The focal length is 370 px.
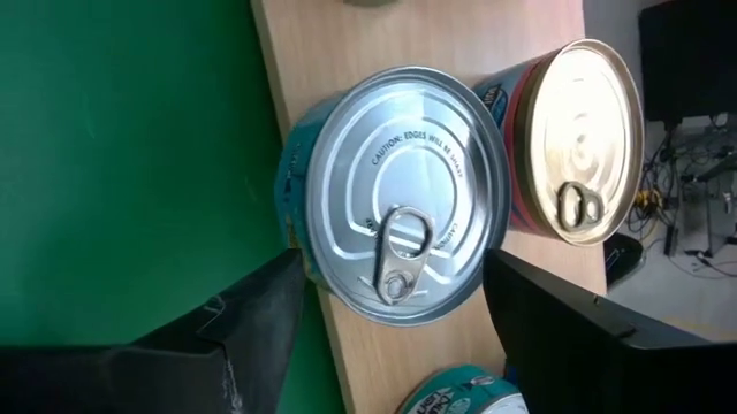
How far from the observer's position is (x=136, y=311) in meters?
0.15

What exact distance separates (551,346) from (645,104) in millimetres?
2571

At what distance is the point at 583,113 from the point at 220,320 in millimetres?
158

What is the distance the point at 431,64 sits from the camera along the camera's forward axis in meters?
0.16

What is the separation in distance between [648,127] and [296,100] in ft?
8.52

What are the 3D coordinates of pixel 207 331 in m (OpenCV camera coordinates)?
(-0.026, 0.021, 0.061)

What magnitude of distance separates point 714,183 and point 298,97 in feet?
10.49

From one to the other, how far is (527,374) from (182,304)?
13.9 cm

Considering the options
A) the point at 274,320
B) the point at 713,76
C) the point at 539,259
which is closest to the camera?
the point at 274,320

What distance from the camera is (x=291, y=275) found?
8.9 cm

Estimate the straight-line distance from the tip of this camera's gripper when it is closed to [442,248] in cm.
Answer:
3.0

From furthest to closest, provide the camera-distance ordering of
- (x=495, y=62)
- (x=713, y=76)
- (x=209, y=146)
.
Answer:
(x=713, y=76), (x=495, y=62), (x=209, y=146)

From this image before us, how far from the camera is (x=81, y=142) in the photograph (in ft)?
0.46

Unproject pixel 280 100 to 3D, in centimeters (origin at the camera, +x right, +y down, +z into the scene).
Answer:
(-3.1, -3.7, 13.5)

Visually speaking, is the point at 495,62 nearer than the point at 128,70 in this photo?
No

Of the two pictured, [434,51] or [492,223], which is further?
[434,51]

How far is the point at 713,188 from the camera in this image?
7.831ft

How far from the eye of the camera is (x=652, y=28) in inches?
77.34

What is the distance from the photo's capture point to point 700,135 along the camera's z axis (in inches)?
83.67

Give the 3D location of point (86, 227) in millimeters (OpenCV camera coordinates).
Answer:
(-107, 9, 142)

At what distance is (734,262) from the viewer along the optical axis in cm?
273.8

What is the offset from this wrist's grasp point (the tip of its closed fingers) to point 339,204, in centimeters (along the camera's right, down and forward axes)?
(-1.9, -1.9, 0.2)

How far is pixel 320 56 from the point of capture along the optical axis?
0.452 feet

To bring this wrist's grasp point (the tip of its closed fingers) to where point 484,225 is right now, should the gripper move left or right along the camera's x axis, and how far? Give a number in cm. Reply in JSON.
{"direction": "right", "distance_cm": 3.4}

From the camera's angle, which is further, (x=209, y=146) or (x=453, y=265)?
(x=209, y=146)

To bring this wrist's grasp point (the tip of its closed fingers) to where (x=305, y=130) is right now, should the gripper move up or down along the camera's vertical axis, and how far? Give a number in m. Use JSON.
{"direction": "up", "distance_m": 0.041}
